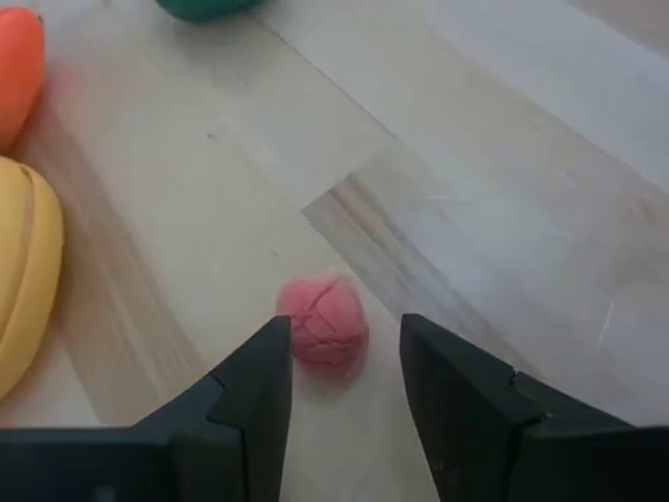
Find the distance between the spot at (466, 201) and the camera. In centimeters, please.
Around 15.0 centimeters.
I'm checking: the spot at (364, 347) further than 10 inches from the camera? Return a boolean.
False
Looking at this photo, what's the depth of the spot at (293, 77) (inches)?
Around 7.1 inches.
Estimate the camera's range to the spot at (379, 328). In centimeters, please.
Around 13.6 centimeters.
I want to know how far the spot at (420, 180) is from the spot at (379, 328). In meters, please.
Around 0.052 meters.
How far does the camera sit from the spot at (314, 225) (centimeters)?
Around 15.2 centimeters.
